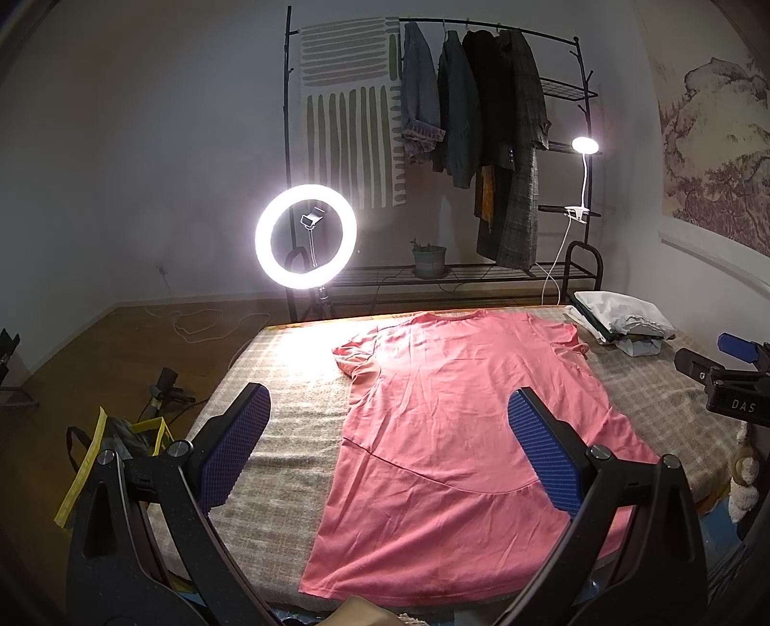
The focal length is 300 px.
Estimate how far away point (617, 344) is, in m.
0.499
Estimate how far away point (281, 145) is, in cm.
137.8
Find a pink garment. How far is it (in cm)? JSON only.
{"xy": [439, 512], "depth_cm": 26.5}
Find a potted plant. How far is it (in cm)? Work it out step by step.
Pixel: (429, 257)
Opposite edges: (427, 278), (428, 243)
Size in pixels = sqrt((428 - 427)^2 + (278 - 243)^2) = 35 px
Real size: about 14.9 cm
Depth = focal length * real size / size in pixels = 300 * 14.9 / 35 = 127.7 cm
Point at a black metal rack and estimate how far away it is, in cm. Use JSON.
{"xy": [378, 277], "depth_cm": 131.0}
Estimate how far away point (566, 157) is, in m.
1.354
